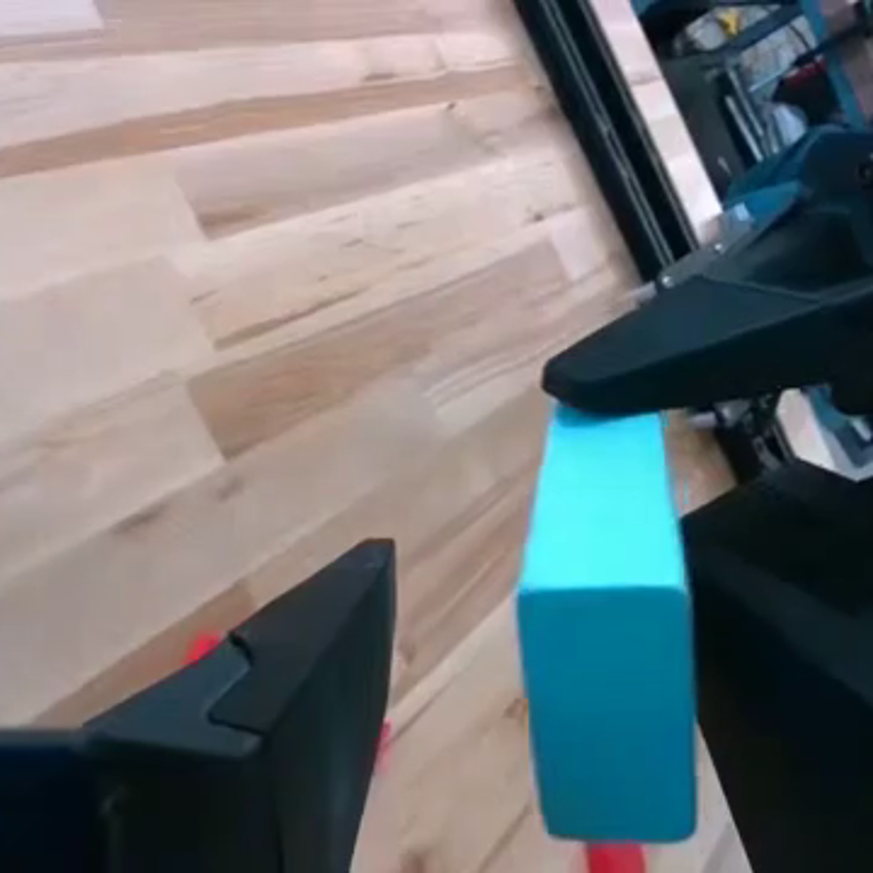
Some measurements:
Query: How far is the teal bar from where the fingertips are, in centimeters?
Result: 3 centimetres from the fingertips.
